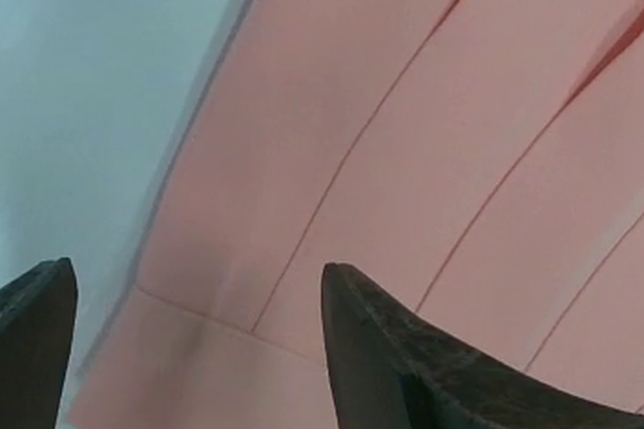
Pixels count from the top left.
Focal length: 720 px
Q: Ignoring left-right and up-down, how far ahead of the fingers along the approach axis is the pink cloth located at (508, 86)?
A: 6.3cm
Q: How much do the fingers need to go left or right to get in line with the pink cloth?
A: 8.3cm right
